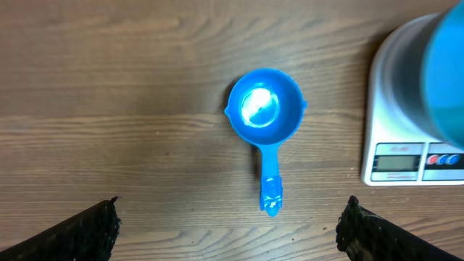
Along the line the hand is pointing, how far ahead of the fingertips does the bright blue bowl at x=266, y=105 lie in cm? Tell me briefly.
22.1 cm.

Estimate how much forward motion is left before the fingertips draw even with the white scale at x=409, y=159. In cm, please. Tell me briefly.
Estimated 19.4 cm.

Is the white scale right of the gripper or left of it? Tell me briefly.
Pretty sure it's right.

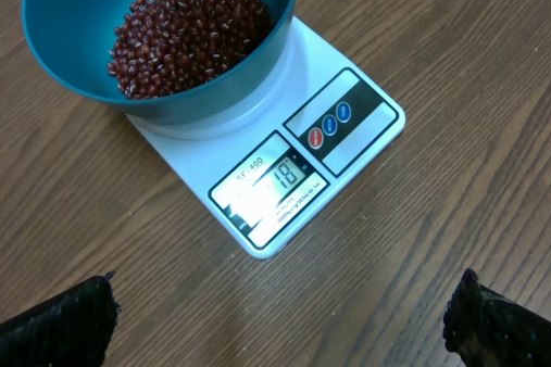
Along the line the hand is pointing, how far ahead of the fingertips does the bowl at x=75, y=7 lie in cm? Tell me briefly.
19.3 cm.

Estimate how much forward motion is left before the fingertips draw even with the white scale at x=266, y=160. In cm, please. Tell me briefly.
Estimated 15.9 cm.

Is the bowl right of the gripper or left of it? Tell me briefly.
Pretty sure it's left.

